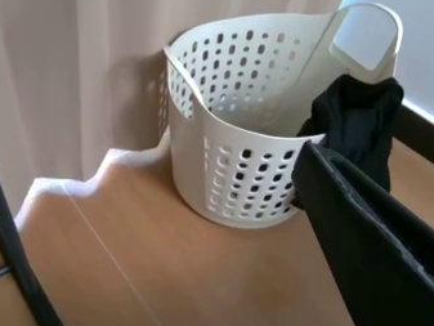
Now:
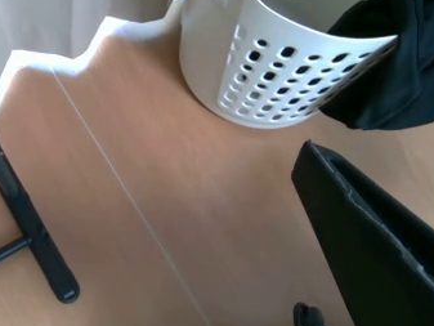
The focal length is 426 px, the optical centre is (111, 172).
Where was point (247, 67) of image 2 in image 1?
[221, 171]
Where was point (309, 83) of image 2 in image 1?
[273, 179]
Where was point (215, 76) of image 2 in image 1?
[200, 184]
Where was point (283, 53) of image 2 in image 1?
[244, 155]
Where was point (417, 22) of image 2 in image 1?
[338, 124]
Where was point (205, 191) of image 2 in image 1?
[205, 285]
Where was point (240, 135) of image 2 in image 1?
[232, 236]
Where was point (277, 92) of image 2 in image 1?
[250, 190]
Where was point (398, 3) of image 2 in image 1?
[322, 112]
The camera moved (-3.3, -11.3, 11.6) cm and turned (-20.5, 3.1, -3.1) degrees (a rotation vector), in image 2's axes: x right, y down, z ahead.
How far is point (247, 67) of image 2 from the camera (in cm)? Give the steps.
In image 1: (221, 171)
Lens distortion: small
Without the rotation = (221, 171) rotated by (20.5, -3.1, 3.1) degrees = (207, 19)
Parallax in y = 19 - 67 = -48 px
Pixels from centre = 19 - 172 = -153 px
Depth = (focal length * move down - pixels from centre * move ahead) / parallax = (426 * (-11.3) - (-153) * 11.6) / (-48) = (-4813.8 - (-1774.8)) / (-48) = -3039 / (-48) = 63.3 cm
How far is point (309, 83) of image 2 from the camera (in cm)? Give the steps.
In image 1: (273, 179)
Lens distortion: small
Without the rotation = (273, 179) rotated by (20.5, -3.1, 3.1) degrees = (259, 31)
Parallax in y = 31 - 83 = -52 px
Pixels from centre = 31 - 172 = -141 px
Depth = (focal length * move down - pixels from centre * move ahead) / parallax = (426 * (-11.3) - (-141) * 11.6) / (-52) = (-4813.8 - (-1635.6)) / (-52) = -3178.2 / (-52) = 61.1 cm
